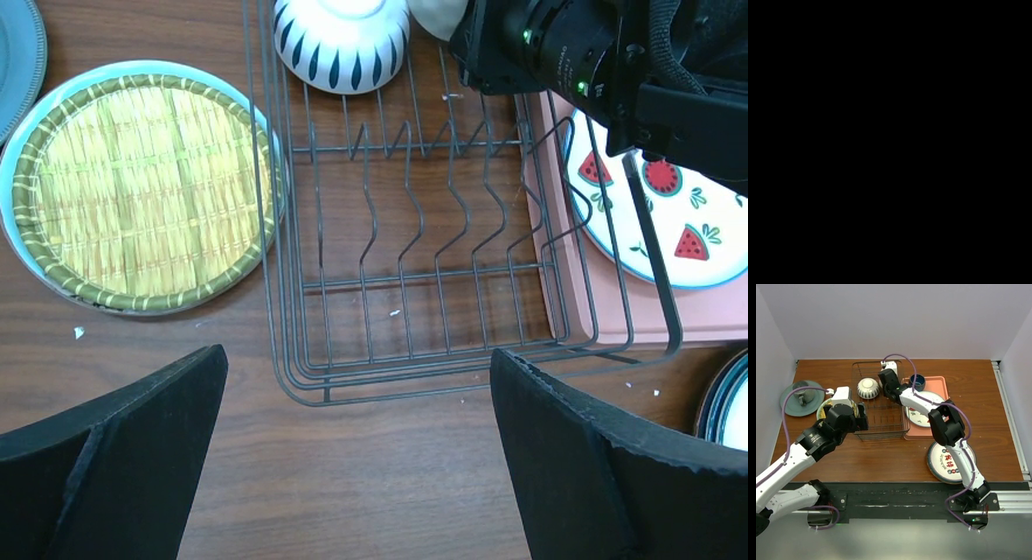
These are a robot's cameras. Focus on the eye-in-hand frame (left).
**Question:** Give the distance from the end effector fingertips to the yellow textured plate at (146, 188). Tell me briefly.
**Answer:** 26.8 centimetres, roughly.

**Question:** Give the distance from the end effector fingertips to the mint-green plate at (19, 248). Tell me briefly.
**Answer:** 28.9 centimetres, roughly.

